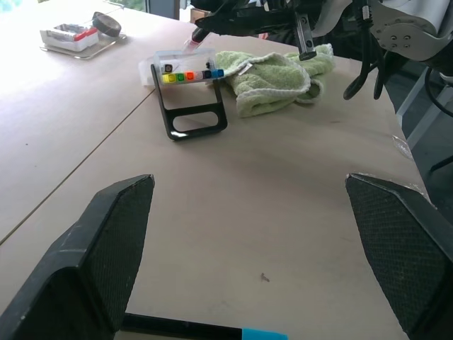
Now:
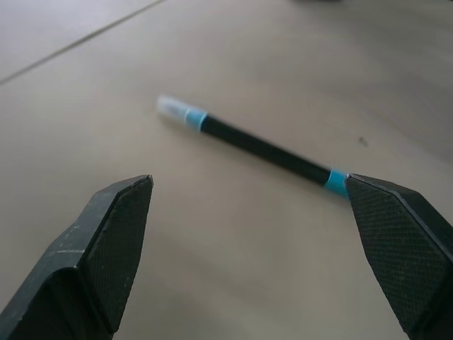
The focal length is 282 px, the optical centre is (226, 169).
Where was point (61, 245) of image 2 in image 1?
on the gripper
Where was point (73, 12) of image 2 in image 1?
out of view
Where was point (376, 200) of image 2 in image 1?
on the gripper
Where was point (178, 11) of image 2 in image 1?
[78, 193]
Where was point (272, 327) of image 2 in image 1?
out of view
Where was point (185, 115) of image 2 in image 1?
hidden
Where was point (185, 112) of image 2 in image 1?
hidden
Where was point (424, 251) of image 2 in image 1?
on the gripper
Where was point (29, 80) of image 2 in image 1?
out of view
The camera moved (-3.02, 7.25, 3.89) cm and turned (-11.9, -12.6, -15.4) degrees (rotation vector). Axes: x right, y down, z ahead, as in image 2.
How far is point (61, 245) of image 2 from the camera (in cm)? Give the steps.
Same point in image 1: it moves with the camera, so can't triangulate
Estimated depth ≈ 6.0 cm
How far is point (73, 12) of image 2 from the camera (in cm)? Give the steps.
Same point in image 1: out of view, so can't triangulate
Estimated depth ≈ 21.8 cm
